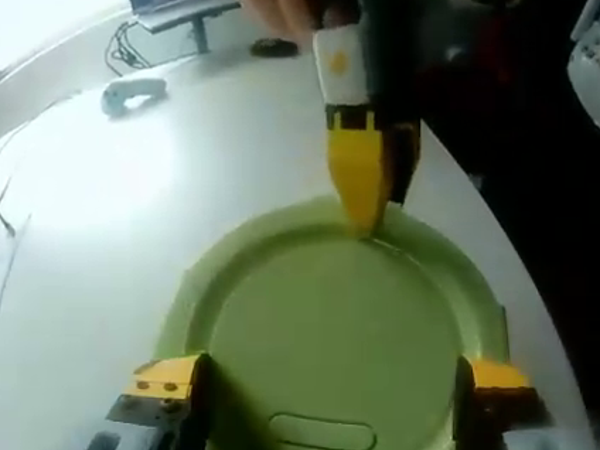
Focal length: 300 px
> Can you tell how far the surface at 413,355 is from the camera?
11.7 centimetres
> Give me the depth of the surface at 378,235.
15.7 centimetres
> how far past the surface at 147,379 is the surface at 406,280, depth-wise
5.3 centimetres
